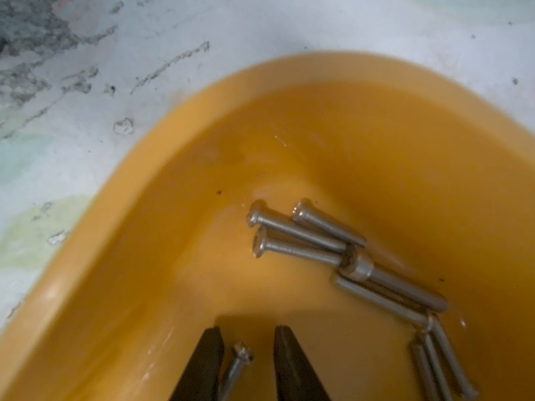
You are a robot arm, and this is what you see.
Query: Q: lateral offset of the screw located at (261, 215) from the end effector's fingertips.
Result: 7 millimeters right
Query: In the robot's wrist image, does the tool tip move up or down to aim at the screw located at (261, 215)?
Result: up
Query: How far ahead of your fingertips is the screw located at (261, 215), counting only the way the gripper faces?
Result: roughly 22 millimeters
